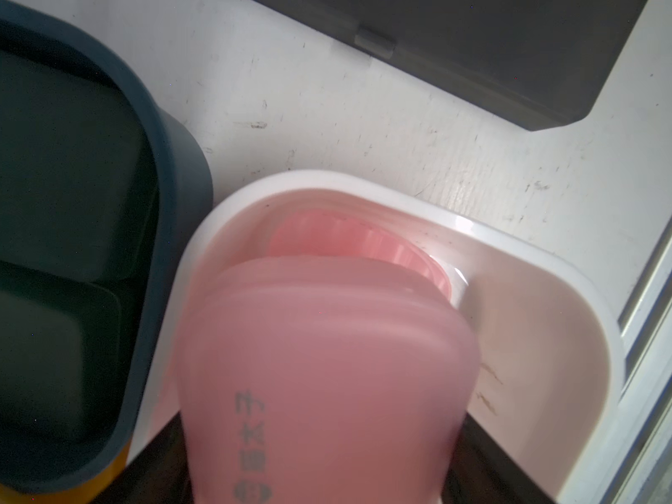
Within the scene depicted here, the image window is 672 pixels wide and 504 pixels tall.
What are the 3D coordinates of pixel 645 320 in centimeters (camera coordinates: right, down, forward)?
(17.9, 3.7, 17.5)

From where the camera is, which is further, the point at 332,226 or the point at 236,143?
the point at 236,143

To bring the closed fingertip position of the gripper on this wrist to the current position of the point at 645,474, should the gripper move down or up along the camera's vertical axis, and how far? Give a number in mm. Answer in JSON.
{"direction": "down", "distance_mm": 81}

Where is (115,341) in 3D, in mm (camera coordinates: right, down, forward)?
(-92, 35, 113)

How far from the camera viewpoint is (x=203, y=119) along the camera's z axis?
0.144 meters

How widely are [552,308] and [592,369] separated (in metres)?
0.023

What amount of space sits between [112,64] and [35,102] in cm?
3.9

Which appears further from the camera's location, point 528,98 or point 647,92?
point 647,92

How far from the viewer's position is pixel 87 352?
0.103 meters

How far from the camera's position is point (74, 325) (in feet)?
0.324

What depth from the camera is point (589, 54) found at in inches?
4.87

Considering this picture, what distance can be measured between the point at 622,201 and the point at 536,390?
0.110 metres

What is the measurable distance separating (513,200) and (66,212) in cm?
20.2

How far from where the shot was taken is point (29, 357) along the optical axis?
103 millimetres

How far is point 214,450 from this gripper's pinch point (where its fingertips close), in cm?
4.0

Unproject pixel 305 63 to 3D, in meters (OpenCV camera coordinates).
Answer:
(-0.016, -0.090, 0.142)

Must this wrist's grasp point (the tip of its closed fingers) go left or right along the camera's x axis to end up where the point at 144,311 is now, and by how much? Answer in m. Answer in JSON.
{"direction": "left", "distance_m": 0.059}

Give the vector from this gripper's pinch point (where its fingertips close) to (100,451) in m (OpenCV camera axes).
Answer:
(-0.084, 0.022, 0.007)

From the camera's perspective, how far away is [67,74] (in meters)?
0.092

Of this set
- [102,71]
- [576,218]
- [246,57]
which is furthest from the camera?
[576,218]

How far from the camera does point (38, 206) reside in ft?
0.300

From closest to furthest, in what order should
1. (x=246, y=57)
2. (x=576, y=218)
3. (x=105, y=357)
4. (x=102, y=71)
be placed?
(x=102, y=71)
(x=105, y=357)
(x=246, y=57)
(x=576, y=218)

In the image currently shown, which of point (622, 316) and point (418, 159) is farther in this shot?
point (622, 316)

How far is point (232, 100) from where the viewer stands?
14.3cm

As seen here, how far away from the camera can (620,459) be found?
190 mm

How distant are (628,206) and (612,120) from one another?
4.4cm
